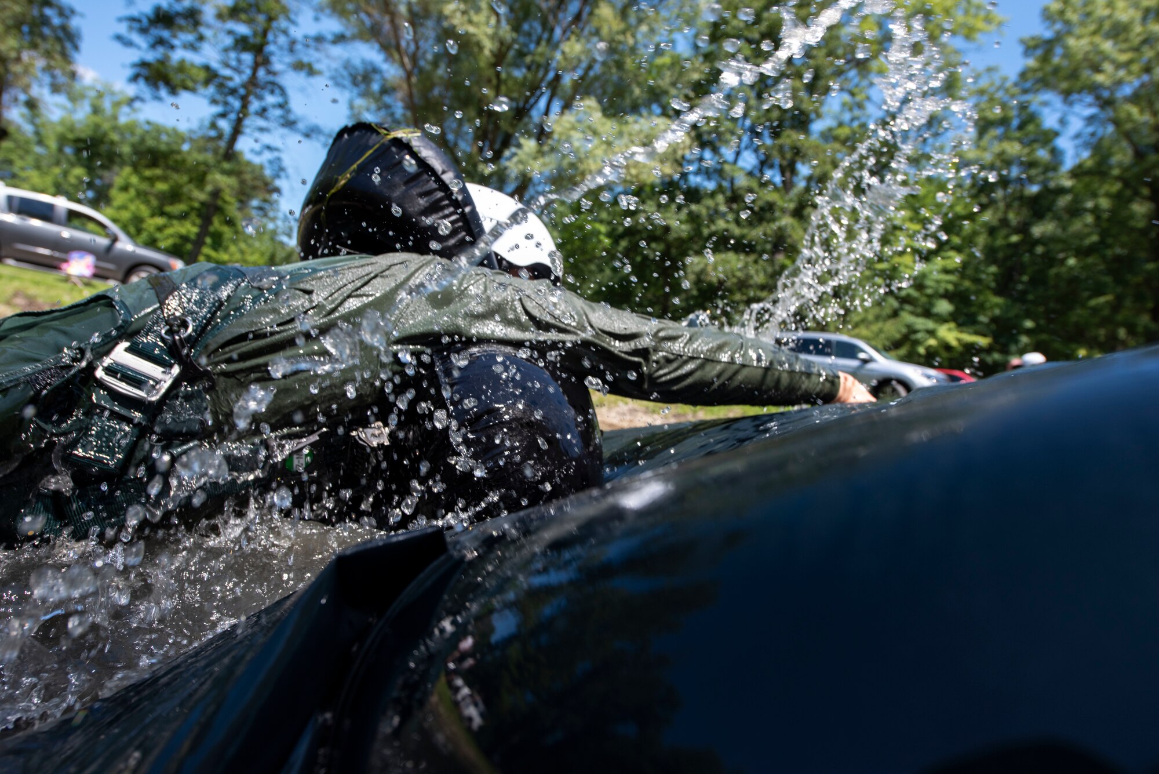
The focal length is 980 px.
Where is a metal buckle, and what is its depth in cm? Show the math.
Pixel: (139, 371)
Endpoints: (97, 365), (171, 382)
Span in the image = √((171 − 97)² + (382 − 365)²) = 76 px
True span ≈ 7.5 cm
Depth = focal length × true span ÷ span in the image = 980 × 7.5 ÷ 76 = 96.7 cm
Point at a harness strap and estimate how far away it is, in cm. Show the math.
Pixel: (148, 369)
Endpoints: (83, 466), (218, 266)
Span in the image = √((218 − 83)² + (466 − 266)²) = 241 px
True span ≈ 23.6 cm
Depth = focal length × true span ÷ span in the image = 980 × 23.6 ÷ 241 = 96.0 cm
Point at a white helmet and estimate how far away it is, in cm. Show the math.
Pixel: (517, 232)
Endpoints: (468, 183), (560, 277)
Span in the image = √((560 − 468)² + (277 − 183)²) = 132 px
True span ≈ 19.7 cm
Depth = focal length × true span ÷ span in the image = 980 × 19.7 ÷ 132 = 146.3 cm
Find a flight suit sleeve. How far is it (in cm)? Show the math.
Pixel: (619, 343)
Endpoints: (417, 298), (834, 395)
Span in the image = √((834 − 417)² + (395 − 298)²) = 428 px
True span ≈ 53.1 cm
Depth = focal length × true span ÷ span in the image = 980 × 53.1 ÷ 428 = 121.6 cm
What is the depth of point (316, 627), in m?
0.645
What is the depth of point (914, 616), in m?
0.566
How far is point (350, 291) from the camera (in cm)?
110.6
